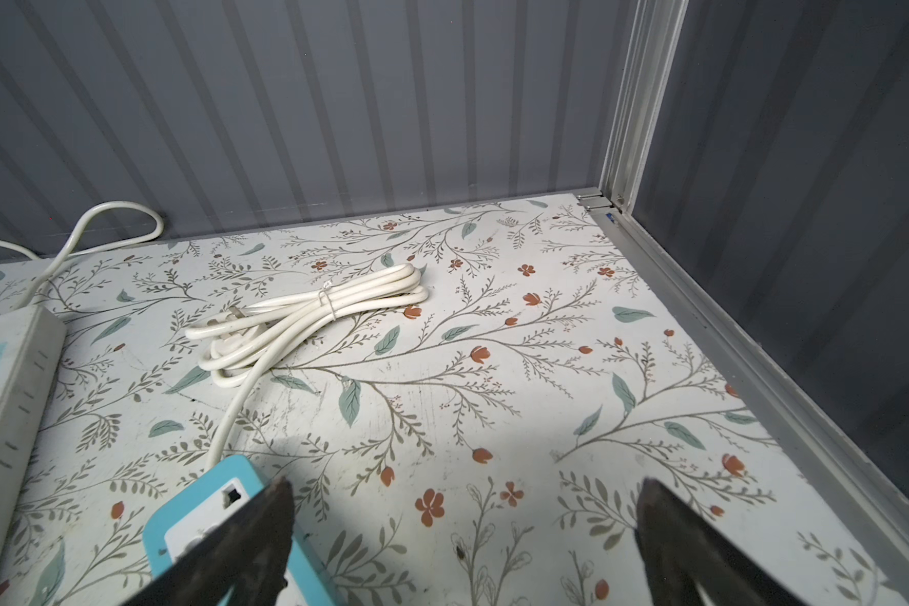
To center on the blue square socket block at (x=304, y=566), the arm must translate left.
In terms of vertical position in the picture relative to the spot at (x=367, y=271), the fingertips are further down.
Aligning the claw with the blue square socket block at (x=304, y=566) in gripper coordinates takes 3 in to the left and 3 in down.
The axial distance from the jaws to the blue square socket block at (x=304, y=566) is 1 in.
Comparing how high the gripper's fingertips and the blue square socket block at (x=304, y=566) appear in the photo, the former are higher.
